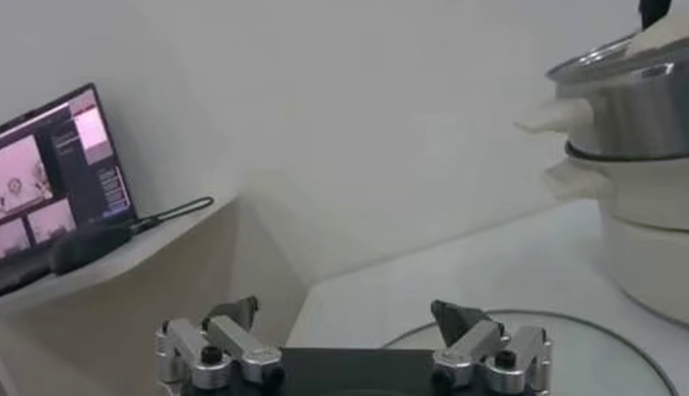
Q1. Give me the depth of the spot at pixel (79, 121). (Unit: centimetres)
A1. ~79.5 cm

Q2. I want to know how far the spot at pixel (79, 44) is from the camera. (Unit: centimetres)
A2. ~78.0 cm

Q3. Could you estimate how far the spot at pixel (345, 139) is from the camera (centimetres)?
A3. ~72.8 cm

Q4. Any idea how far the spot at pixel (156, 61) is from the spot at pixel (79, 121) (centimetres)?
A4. ~18.9 cm

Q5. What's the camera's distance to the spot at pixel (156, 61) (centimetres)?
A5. ~75.9 cm

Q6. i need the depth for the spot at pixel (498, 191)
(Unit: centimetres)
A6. ~70.7 cm

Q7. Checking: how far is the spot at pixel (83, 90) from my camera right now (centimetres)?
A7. ~78.5 cm

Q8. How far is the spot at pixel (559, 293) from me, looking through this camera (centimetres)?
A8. ~47.0 cm

